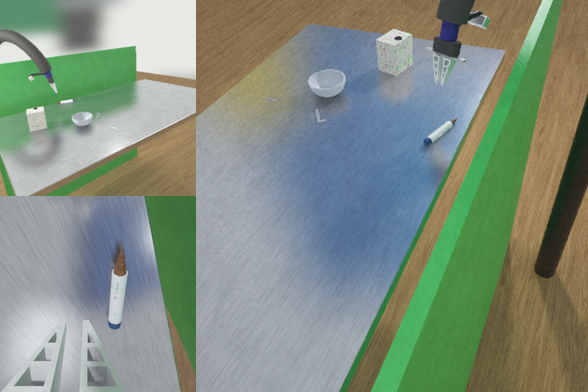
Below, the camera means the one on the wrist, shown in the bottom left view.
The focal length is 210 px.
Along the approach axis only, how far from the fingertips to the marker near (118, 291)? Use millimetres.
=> That'd be 89 millimetres.
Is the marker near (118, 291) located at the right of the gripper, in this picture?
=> Yes.
